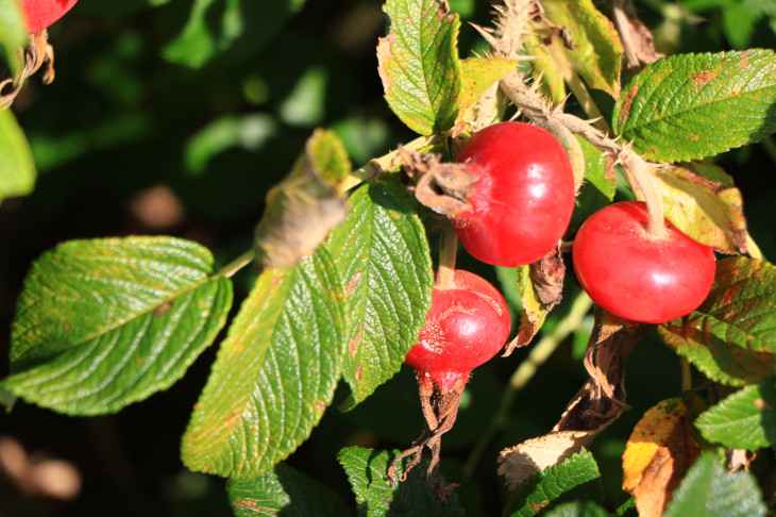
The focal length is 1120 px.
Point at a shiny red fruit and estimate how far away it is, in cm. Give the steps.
Location: (515, 194)
Opposite edges: (506, 266), (523, 123)
Span in the image = sqrt((523 - 506)**2 + (266 - 123)**2) = 144 px
Actual span ~ 2.3 cm
Depth = focal length * actual span / span in the image = 1120 * 2.3 / 144 = 17.9 cm
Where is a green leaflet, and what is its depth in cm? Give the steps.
Location: (382, 283)
Opposite edges: (367, 396), (386, 183)
Span in the image = sqrt((386 - 367)**2 + (396 - 183)**2) = 214 px
Actual span ~ 3.7 cm
Depth = focal length * actual span / span in the image = 1120 * 3.7 / 214 = 19.4 cm
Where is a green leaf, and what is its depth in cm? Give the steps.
Location: (271, 373)
Opposite edges: (218, 473), (329, 259)
Span in the image = sqrt((329 - 218)**2 + (473 - 259)**2) = 241 px
Actual span ~ 4.0 cm
Depth = focal length * actual span / span in the image = 1120 * 4.0 / 241 = 18.6 cm
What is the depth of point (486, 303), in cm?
20.0
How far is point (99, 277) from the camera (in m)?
0.183
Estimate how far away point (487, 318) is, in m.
0.198
